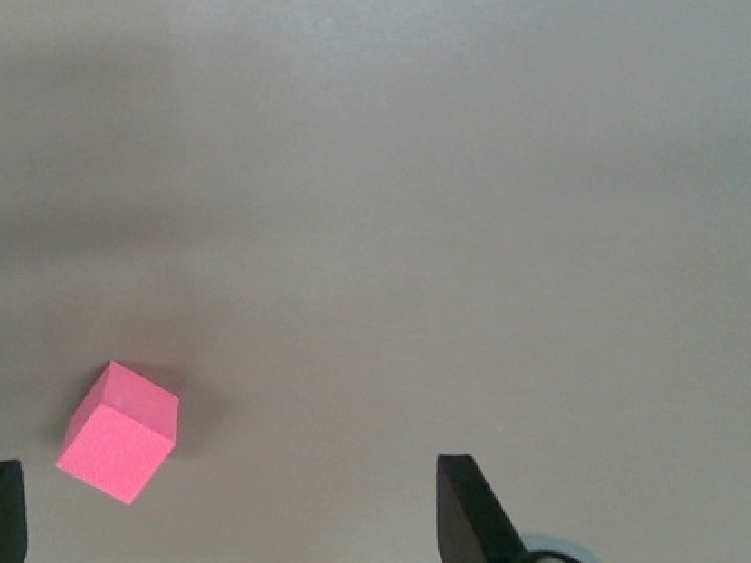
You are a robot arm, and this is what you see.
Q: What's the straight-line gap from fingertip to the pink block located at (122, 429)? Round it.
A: ~13 inches
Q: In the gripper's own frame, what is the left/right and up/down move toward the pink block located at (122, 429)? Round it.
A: 4 inches left and 5 inches down
